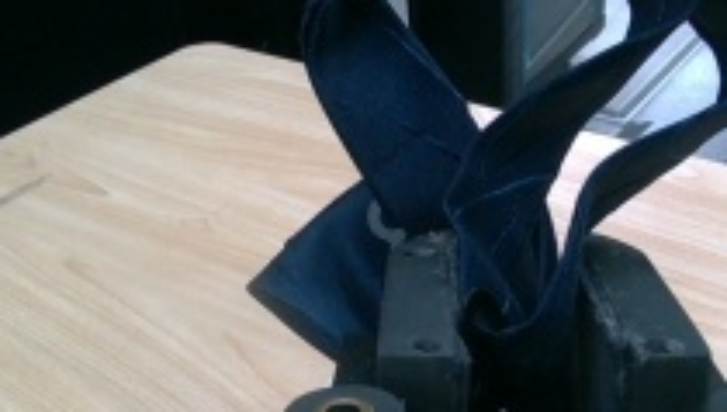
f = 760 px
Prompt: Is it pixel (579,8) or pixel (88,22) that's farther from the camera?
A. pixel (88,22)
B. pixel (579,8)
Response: B. pixel (579,8)

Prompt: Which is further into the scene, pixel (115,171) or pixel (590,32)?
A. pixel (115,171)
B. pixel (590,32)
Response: B. pixel (590,32)

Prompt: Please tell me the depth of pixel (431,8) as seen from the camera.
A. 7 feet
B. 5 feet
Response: B. 5 feet

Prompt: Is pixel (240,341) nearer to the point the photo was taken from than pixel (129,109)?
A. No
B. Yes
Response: B. Yes

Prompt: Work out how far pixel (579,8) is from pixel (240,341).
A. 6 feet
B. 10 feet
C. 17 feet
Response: A. 6 feet

